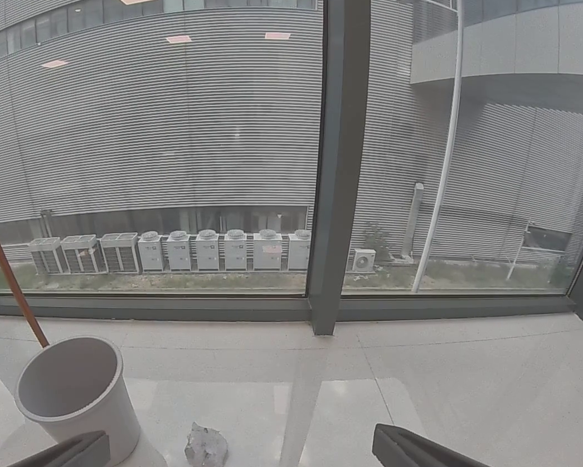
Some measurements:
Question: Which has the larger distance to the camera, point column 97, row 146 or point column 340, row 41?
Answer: Point column 97, row 146

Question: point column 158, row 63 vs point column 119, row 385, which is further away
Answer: Point column 158, row 63

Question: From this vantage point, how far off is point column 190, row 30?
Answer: 71.5 centimetres

